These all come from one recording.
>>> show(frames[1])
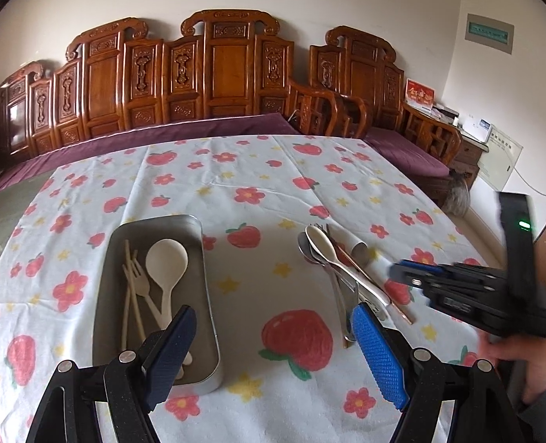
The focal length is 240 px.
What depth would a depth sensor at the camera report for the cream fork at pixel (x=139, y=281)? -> I'd estimate 0.259m.
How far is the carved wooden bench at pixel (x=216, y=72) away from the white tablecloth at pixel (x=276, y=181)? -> Looks like 0.968m.
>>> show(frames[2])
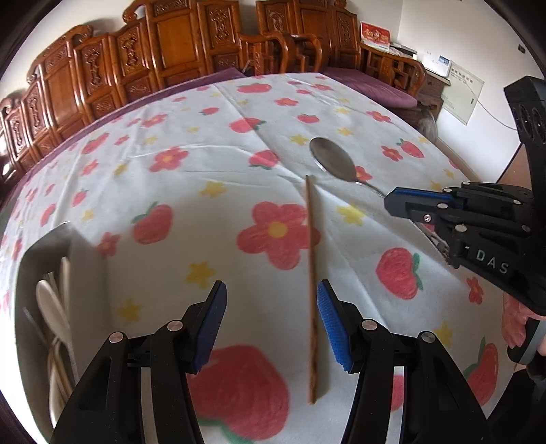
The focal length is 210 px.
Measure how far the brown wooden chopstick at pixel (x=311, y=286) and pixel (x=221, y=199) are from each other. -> It comes to 0.119m.
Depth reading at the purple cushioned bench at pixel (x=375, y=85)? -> About 0.741m from the camera.
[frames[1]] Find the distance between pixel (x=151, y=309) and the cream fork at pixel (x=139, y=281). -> Roughly 0.043m.
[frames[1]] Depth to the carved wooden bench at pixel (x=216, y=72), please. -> Depth: 1.067m.
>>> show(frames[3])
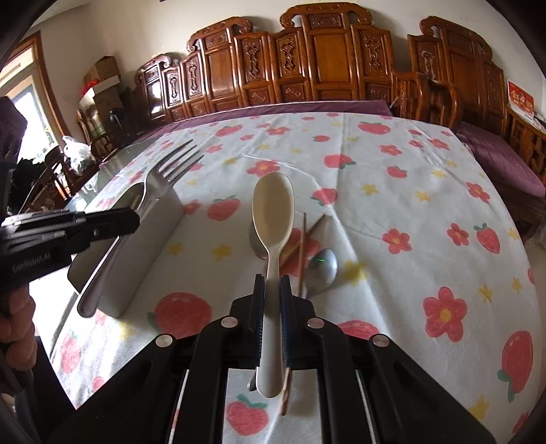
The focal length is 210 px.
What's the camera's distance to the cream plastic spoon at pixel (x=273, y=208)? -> 0.153m.
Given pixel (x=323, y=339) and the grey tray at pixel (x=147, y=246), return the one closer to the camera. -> Pixel (x=323, y=339) is closest.
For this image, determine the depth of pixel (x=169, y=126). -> That's 1.322m.
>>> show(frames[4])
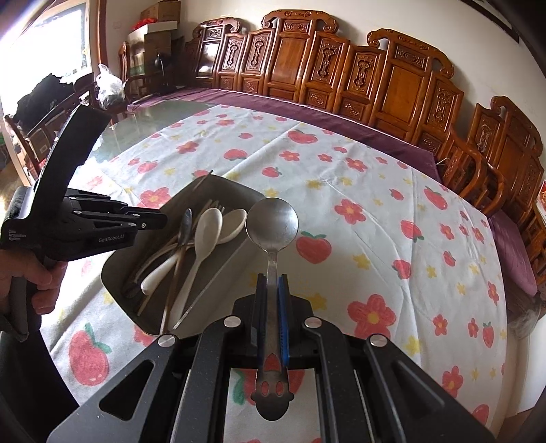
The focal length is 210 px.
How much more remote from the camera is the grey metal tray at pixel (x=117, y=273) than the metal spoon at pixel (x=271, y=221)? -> 0.039m more distance.
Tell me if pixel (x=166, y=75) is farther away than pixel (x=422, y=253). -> yep
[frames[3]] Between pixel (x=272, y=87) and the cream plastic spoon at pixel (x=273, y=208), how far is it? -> They're about 1.212m apart.
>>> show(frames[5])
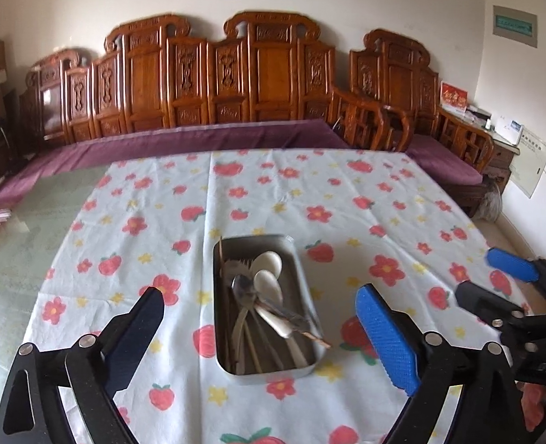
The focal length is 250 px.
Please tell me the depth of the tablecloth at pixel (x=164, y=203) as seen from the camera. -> I'd say 0.520m.
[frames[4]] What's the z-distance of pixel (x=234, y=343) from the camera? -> 0.072m from the camera.
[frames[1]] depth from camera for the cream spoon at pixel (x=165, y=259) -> The depth is 0.276m.
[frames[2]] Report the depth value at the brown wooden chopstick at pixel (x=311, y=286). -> Somewhere near 0.154m.
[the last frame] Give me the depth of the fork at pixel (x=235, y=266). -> Approximately 0.372m.
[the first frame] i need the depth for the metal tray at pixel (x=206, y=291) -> The camera is 0.272m from the metal tray at pixel (x=206, y=291).
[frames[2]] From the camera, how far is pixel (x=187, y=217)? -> The camera is 0.190m from pixel (x=187, y=217).
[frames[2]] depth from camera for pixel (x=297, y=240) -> I'd estimate 0.177m.
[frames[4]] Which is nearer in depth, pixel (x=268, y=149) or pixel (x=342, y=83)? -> Pixel (x=268, y=149), by the look of it.
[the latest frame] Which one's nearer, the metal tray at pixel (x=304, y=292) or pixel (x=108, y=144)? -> The metal tray at pixel (x=304, y=292).
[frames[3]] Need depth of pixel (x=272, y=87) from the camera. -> About 1.041m from the camera.
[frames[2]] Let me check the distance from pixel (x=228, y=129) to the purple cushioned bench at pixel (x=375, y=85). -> 0.919m
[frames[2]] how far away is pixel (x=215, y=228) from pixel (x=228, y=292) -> ~0.061m
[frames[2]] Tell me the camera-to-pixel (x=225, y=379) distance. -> Maybe 0.116m.
